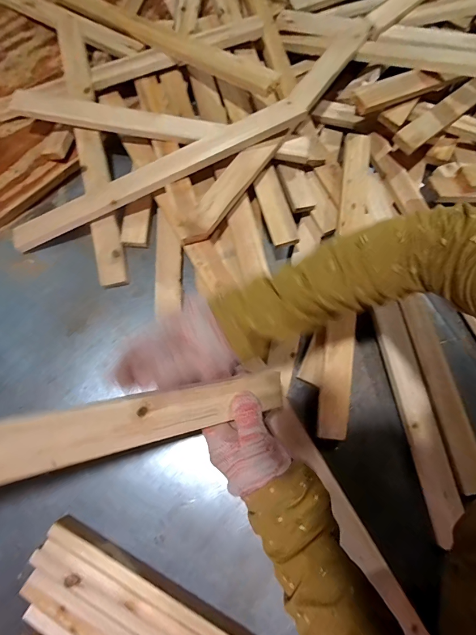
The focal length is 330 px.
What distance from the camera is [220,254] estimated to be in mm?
509

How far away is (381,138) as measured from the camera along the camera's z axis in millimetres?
588

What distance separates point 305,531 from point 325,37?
803mm

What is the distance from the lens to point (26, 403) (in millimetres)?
467

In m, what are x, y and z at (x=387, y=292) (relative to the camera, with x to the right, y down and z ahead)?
(0.138, -0.023, 0.304)

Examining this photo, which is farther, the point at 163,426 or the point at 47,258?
the point at 47,258

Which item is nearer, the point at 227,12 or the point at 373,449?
the point at 373,449

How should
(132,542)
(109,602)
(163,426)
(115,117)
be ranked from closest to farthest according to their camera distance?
(163,426) → (109,602) → (132,542) → (115,117)

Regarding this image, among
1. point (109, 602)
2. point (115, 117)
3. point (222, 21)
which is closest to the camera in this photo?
point (109, 602)

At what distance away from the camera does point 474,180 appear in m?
0.52

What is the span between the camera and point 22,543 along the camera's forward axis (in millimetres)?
425

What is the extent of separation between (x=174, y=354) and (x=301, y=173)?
0.42m

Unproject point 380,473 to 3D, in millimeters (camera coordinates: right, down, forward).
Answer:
(201, 220, 465)

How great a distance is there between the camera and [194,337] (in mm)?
277

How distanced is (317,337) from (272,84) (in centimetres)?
37.8

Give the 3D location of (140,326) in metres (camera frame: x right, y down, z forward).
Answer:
(-0.154, 0.014, 0.517)

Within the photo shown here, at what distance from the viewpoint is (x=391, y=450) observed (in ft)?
1.53

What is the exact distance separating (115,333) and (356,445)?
39.6cm

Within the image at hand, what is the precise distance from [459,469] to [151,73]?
0.80m

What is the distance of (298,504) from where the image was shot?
295 millimetres

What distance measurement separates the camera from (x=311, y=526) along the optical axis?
292 millimetres

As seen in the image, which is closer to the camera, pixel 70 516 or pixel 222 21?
pixel 70 516

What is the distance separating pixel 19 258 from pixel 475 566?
671 mm
